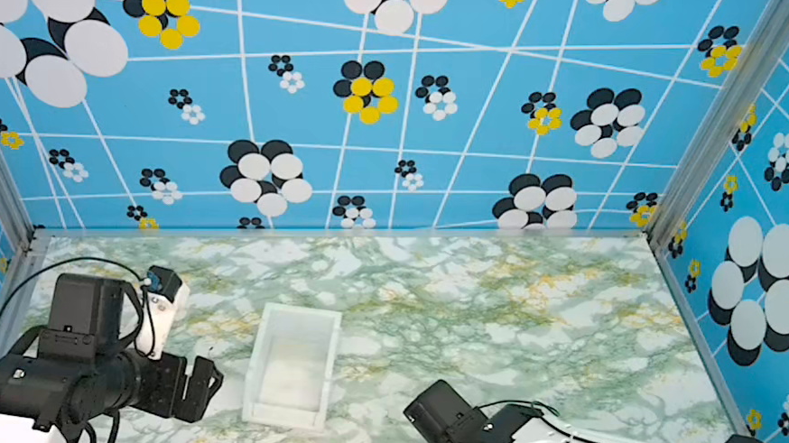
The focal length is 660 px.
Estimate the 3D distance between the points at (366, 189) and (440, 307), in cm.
26.0
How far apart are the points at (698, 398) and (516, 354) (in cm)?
27.0
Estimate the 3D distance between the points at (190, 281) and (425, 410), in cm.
54.5
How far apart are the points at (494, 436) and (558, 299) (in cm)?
55.4
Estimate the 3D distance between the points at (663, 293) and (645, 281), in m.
0.035
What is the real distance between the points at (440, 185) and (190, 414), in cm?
69.9
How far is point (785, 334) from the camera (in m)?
0.942
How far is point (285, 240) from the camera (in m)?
1.222
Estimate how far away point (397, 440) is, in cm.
96.4
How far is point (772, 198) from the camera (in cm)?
97.9
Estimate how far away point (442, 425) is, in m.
0.738
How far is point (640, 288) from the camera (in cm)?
114.3
